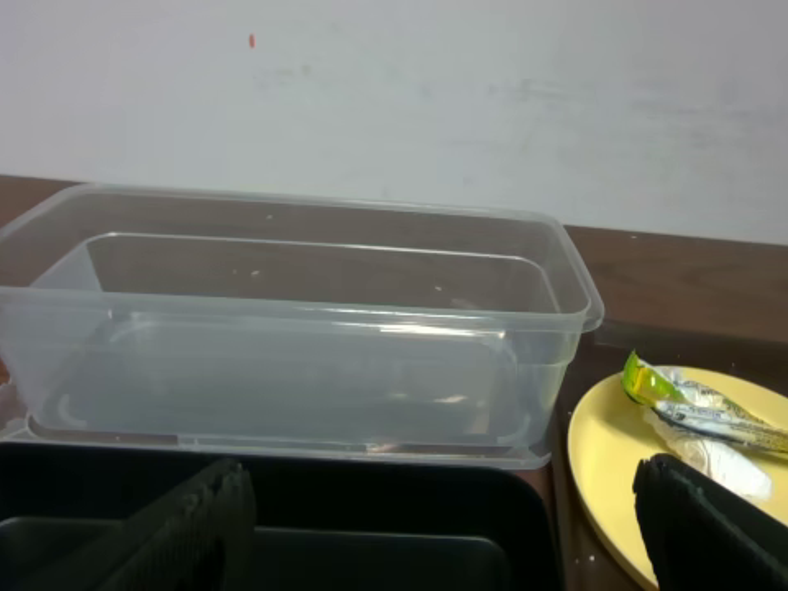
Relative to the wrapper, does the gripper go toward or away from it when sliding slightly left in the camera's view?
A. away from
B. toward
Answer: A.
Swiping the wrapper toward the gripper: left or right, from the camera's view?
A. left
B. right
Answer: A.
